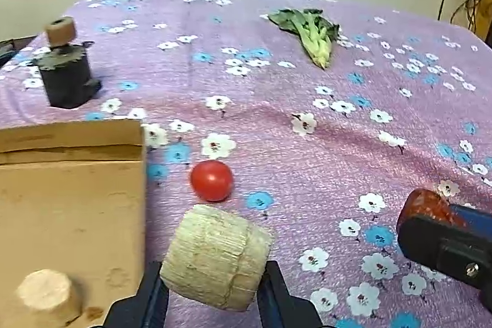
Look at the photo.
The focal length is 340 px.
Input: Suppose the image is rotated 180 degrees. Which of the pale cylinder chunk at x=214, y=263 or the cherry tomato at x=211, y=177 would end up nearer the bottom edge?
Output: The cherry tomato.
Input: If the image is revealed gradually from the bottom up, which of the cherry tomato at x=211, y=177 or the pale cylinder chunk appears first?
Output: The pale cylinder chunk.
